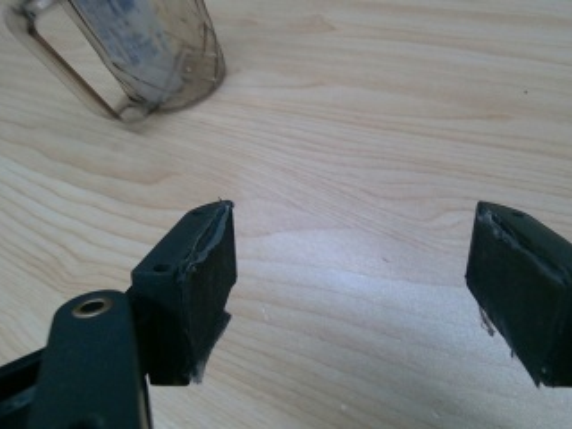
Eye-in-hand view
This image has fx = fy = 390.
(1) Check whether the distance from the camera to the spot at (302,159) exceeds 92 mm. (Y/N)
Solution: Y
(2) How do the spot at (551,22) and the spot at (494,131) compare, which is closer to the camera? Reply in plain English.
Solution: The spot at (494,131) is nearer the lens.
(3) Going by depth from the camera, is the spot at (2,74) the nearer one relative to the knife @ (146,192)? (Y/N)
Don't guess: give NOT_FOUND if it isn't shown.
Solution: NOT_FOUND
(4) Need depth of the mug @ (152,58) from the camera. Answer in mm. Reply in plain English. Don't guess: give NOT_FOUND if it isn't shown.
Solution: Estimated at 233 mm.
